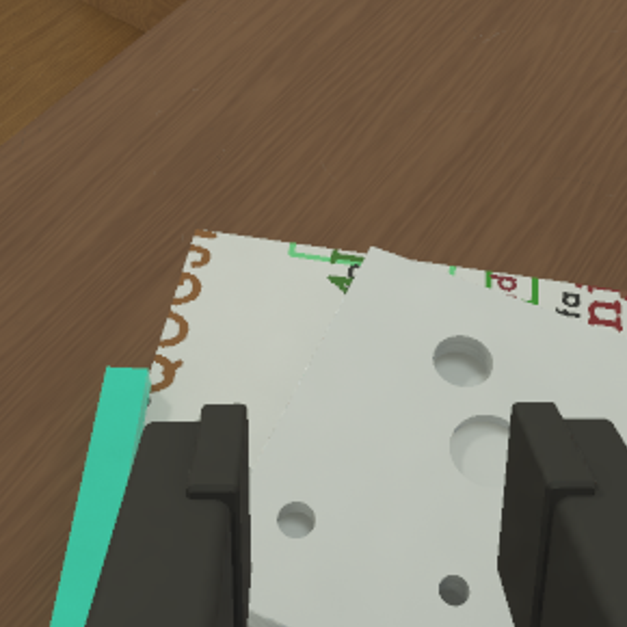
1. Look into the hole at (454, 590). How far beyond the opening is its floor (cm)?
1.2 cm.
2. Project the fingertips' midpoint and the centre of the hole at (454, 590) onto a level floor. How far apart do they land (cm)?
5.4 cm.
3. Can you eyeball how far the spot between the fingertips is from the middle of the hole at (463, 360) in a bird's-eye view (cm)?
12.6 cm.
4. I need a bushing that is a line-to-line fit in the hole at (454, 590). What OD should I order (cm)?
0.9 cm.
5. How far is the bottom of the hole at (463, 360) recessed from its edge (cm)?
1.1 cm.
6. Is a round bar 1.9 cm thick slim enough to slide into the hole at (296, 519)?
No.
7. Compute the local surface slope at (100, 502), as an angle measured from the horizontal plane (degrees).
0 degrees.
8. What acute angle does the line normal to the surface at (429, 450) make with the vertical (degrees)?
0 degrees.
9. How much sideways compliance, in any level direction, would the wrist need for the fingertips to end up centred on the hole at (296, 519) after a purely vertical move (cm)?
6.2 cm.
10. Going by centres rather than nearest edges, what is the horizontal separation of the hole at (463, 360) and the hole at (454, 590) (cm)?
7.9 cm.
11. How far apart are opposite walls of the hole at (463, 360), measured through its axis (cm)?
2.1 cm.
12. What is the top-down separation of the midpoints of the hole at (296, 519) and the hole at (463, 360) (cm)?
8.0 cm.
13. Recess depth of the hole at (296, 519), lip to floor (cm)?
0.8 cm.
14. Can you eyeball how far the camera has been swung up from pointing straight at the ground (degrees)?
35 degrees.
